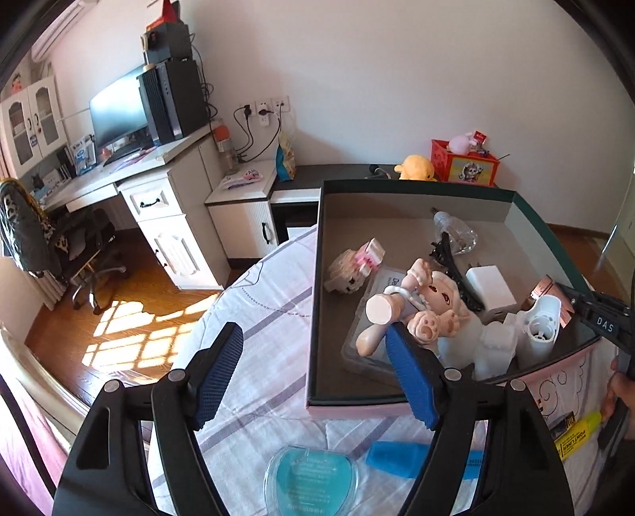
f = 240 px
Question: What is the direct line distance between the surface at (273, 434) and the surface at (304, 162) (cm)?
Answer: 128.3 cm

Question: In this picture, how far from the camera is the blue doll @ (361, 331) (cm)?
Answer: Not in frame

